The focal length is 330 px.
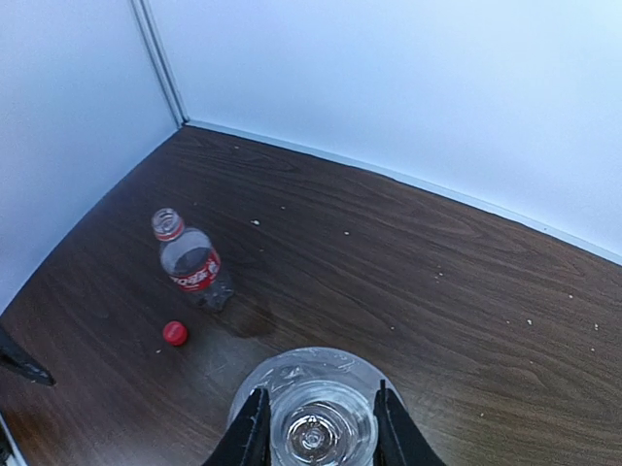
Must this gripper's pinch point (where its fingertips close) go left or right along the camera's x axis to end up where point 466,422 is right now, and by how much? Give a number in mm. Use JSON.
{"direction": "right", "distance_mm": 159}

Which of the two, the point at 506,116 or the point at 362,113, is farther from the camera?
the point at 362,113

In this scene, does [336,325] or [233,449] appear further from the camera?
[336,325]

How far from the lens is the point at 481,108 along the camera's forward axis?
38.7 centimetres

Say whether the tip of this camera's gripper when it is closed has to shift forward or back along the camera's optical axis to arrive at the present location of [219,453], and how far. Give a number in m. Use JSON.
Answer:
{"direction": "back", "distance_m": 0.033}

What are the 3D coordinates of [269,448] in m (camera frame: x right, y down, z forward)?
(-0.014, 0.066, 0.085)

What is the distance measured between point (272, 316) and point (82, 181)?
1.716ft

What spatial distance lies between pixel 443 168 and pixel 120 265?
542 mm

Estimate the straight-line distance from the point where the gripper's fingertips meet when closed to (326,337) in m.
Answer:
0.29

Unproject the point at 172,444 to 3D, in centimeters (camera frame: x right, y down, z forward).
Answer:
(-16.2, 24.2, 29.6)

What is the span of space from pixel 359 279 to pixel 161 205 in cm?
37.1

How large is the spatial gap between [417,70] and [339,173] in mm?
217

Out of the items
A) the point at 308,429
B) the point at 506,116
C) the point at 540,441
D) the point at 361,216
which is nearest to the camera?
the point at 308,429

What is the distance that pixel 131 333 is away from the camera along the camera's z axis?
391mm

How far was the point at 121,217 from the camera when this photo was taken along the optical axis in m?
0.54

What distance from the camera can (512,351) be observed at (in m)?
0.33

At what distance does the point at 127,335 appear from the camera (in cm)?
38.8

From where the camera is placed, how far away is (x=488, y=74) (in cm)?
34.9

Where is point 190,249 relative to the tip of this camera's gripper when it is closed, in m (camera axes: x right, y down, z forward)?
(-0.132, -0.036, 0.233)

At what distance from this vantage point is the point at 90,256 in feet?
1.60

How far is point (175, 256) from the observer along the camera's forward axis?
0.32m

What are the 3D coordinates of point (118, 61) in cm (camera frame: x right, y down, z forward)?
(-42.1, -36.1, 55.1)

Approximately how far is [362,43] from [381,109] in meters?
0.11

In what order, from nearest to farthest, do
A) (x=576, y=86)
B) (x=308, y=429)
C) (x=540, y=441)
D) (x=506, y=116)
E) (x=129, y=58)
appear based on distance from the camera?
1. (x=308, y=429)
2. (x=540, y=441)
3. (x=576, y=86)
4. (x=506, y=116)
5. (x=129, y=58)

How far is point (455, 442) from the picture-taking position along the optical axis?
0.28 m

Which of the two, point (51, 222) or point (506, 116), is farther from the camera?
point (51, 222)

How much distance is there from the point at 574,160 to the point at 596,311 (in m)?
0.21
